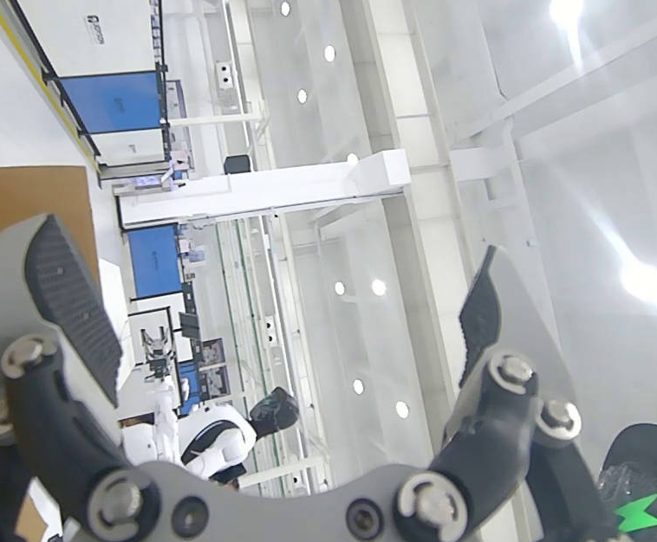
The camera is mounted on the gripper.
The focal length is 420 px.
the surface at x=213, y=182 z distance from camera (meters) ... 5.98
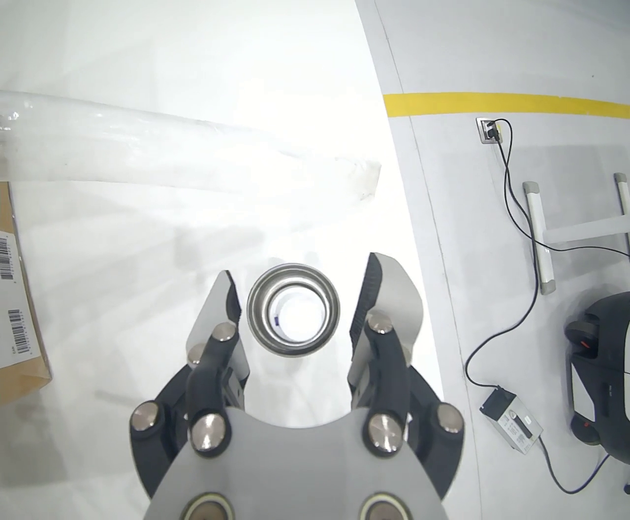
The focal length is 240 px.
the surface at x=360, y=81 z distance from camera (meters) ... 0.22
